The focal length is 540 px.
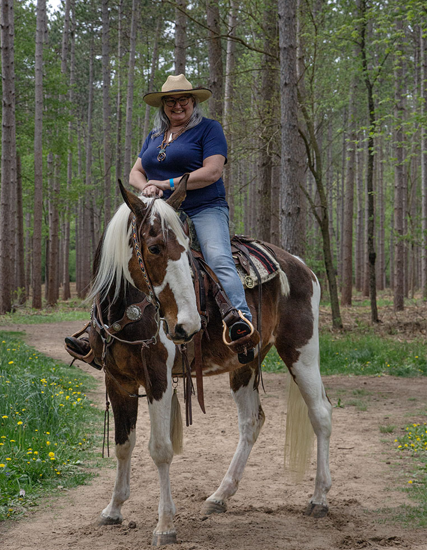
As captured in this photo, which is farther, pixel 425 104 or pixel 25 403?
pixel 425 104

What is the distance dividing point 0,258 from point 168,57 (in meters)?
20.5

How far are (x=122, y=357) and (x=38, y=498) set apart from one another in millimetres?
1622

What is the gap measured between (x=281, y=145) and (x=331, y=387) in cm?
438

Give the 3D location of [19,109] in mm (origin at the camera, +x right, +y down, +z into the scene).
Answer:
(-7185, -6115, 19886)

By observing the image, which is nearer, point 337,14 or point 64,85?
point 337,14

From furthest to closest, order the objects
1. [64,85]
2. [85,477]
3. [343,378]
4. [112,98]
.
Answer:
[112,98] > [64,85] > [343,378] > [85,477]

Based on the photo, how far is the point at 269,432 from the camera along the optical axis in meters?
6.65

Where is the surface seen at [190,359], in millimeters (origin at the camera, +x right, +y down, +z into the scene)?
(-167, 608, 3858)

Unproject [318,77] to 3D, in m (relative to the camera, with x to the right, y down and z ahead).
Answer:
(2.94, -5.51, 15.00)

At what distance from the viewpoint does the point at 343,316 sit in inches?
670

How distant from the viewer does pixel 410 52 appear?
2440cm

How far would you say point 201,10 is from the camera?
37.0 feet

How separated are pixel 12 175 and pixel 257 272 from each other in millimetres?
14952

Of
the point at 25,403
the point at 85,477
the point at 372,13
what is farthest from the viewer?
the point at 372,13

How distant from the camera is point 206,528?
3.81 meters

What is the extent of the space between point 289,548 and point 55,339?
418 inches

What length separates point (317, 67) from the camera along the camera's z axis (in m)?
14.2

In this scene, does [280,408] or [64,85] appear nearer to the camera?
[280,408]

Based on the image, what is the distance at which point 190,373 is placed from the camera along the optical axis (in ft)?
12.1

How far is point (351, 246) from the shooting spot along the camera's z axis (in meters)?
21.4

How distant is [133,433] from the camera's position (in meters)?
3.92

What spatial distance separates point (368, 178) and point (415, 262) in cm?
2240
